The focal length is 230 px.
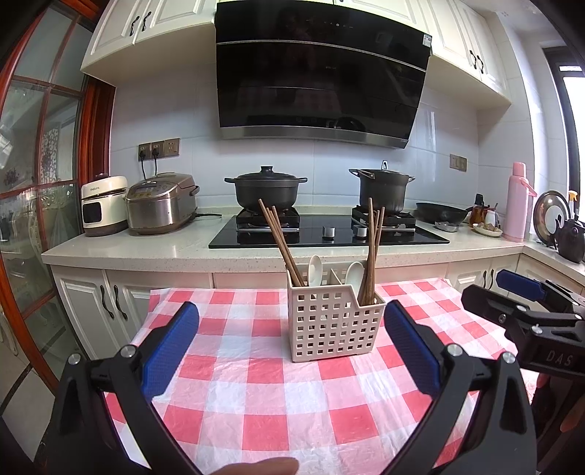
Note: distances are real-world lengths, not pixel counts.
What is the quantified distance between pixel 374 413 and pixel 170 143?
1.27 m

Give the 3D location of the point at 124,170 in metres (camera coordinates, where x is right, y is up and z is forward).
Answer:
(-0.934, 0.395, 0.966)

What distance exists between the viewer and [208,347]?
0.36m

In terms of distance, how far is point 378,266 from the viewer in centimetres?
57.3

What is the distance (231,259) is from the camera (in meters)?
0.53

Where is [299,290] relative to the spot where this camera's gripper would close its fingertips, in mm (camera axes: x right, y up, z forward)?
(10, -31, 160)

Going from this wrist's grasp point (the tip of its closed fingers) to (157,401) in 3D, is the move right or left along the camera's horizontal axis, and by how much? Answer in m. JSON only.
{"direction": "left", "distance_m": 0.195}

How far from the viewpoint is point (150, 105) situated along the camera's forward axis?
2.886 feet

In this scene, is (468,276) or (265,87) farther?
(265,87)

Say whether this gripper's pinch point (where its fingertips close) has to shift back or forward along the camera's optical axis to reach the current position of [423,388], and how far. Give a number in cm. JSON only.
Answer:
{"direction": "back", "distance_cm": 6.7}

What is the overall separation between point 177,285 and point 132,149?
0.92 m

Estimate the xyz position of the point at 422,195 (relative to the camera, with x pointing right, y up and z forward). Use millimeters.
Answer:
(779, 269, 1163)

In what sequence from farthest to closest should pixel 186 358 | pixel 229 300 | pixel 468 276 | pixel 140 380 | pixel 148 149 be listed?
pixel 148 149 → pixel 468 276 → pixel 229 300 → pixel 186 358 → pixel 140 380

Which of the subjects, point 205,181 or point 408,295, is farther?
point 205,181

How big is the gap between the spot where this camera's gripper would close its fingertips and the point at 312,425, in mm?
221

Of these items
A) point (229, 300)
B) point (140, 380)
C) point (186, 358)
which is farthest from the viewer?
point (229, 300)

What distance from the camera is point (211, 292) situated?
553 millimetres

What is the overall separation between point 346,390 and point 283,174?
68.6 cm

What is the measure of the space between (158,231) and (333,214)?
2.554 feet

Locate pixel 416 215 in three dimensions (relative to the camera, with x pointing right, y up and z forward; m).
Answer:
(0.701, 0.139, 1.123)

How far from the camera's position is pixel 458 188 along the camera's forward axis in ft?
3.83

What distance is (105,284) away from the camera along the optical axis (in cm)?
53.7

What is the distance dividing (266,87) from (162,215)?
64.5 cm

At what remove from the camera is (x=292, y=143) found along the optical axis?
1.03 m

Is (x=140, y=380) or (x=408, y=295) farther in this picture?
(x=408, y=295)

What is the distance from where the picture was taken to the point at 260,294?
555 millimetres

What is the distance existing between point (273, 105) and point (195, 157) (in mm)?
469
